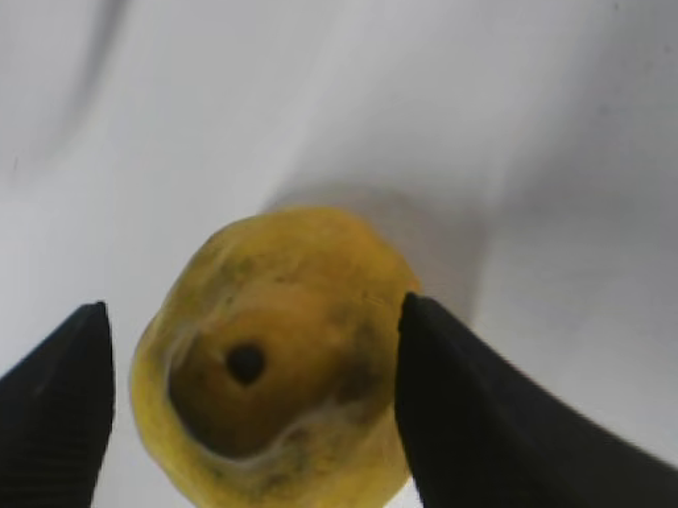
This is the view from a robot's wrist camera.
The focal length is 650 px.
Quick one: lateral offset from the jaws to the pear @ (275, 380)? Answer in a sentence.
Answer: I'd say 3 mm right.
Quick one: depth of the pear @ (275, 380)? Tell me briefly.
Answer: About 98 mm from the camera.
